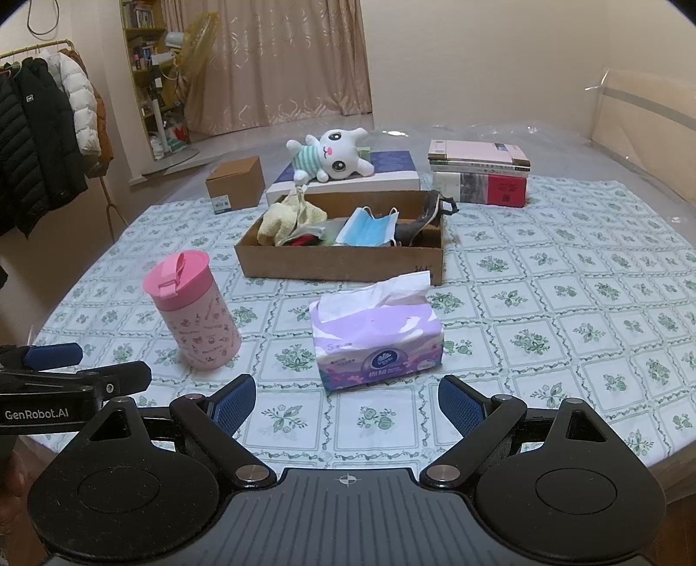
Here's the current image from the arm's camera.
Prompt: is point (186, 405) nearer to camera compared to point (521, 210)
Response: Yes

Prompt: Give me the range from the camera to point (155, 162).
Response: Approx. 1.689 m

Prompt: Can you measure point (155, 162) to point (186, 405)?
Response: Approx. 2.194 m

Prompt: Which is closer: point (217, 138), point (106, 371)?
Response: Point (106, 371)

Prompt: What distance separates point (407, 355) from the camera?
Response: Approx. 0.333 m

